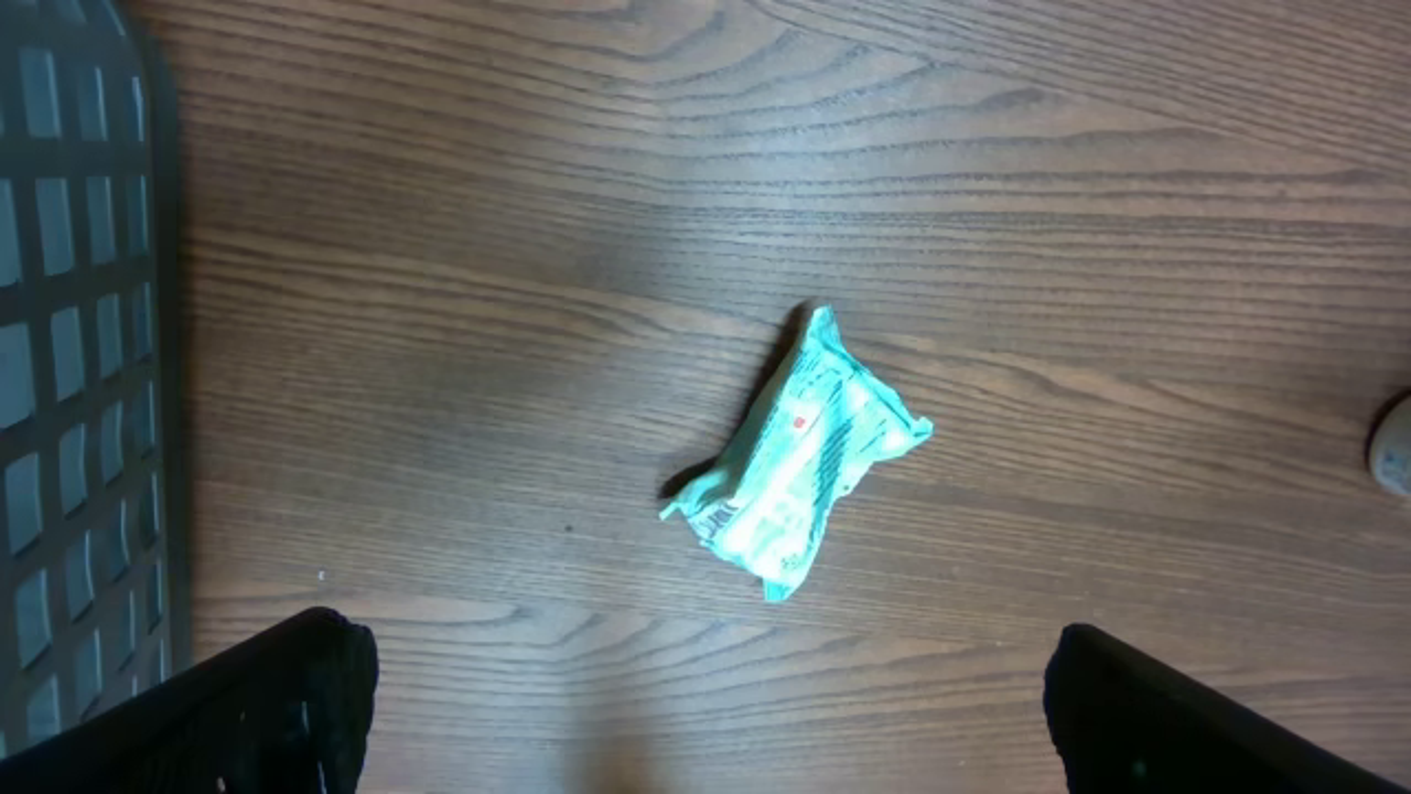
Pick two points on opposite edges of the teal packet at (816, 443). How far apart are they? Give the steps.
True span ≈ 11.0 cm
Edge pixels: (726, 559), (871, 373)
Span in the image = √((871 − 726)² + (559 − 373)²) = 236 px
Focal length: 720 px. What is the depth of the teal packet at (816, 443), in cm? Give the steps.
Distance = focal length × true span / span in the image = 720 × 11.0 / 236 = 33.6 cm
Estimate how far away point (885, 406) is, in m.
0.306
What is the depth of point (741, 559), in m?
0.339
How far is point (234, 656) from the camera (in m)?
0.076
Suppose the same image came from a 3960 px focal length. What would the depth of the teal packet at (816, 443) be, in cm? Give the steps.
Distance = focal length × true span / span in the image = 3960 × 11.0 / 236 = 184.6 cm
